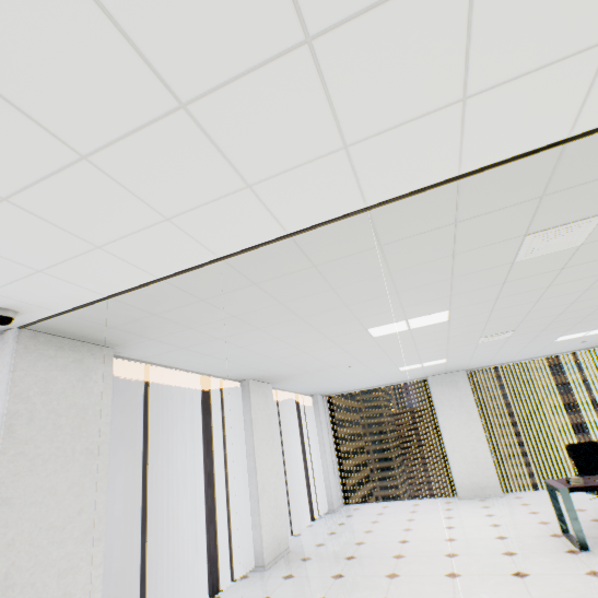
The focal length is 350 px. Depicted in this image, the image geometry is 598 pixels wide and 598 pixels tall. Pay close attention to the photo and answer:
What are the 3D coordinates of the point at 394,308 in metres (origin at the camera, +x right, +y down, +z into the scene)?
(1.03, 0.12, 3.81)

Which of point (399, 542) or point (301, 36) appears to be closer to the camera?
point (301, 36)

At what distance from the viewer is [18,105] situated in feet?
4.04

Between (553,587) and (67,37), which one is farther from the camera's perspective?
(553,587)

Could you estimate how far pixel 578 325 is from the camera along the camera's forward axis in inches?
231

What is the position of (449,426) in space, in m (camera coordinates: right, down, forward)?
(3.88, 3.31, 8.93)

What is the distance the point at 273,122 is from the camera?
1.45 m

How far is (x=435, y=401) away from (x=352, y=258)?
26.2 feet

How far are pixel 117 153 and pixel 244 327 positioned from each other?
7.95 feet

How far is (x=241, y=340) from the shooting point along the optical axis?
13.5ft

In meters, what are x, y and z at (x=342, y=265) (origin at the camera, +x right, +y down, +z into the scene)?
(0.33, -0.25, 2.69)

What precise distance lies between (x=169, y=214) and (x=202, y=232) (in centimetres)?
23

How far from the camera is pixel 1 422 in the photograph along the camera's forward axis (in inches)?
103

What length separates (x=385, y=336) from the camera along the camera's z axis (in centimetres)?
484

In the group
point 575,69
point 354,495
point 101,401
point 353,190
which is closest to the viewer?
point 575,69

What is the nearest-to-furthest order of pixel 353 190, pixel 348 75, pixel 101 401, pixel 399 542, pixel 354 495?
pixel 348 75 < pixel 353 190 < pixel 101 401 < pixel 399 542 < pixel 354 495

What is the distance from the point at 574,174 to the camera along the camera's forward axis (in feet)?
6.71

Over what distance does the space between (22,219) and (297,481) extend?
372 inches

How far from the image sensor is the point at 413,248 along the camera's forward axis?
8.53 ft

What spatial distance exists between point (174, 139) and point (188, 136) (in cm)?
6

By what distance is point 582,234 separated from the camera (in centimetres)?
276

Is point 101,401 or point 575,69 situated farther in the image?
point 101,401

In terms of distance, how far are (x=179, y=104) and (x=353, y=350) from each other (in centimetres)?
453
